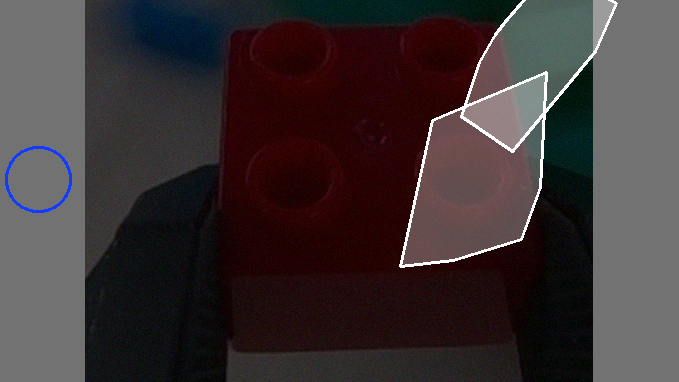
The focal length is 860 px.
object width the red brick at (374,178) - 31 millimetres
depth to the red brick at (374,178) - 86 millimetres
